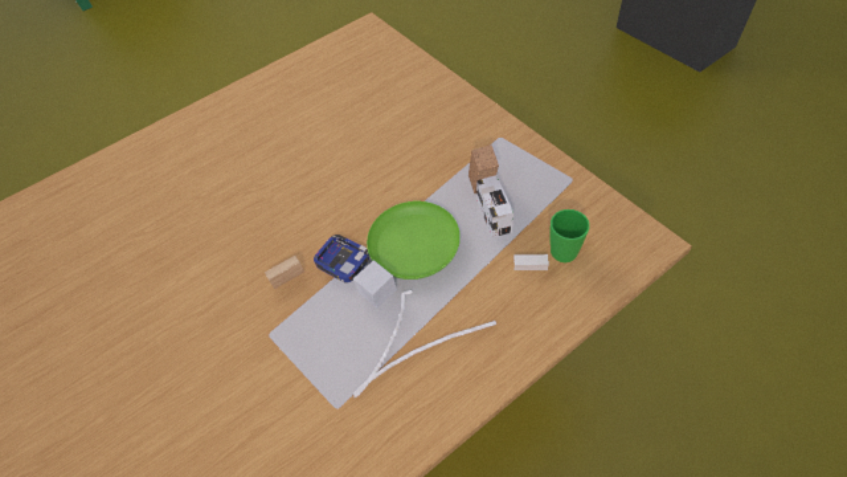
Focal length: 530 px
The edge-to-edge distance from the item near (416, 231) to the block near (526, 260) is 11 cm.
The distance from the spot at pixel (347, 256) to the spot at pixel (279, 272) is 13 cm.
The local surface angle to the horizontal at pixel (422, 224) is 0°.
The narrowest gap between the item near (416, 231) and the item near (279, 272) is 13 cm.
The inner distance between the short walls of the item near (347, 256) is 8 cm.
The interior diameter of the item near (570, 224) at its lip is 6 cm.
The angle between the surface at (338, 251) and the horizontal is 1°.
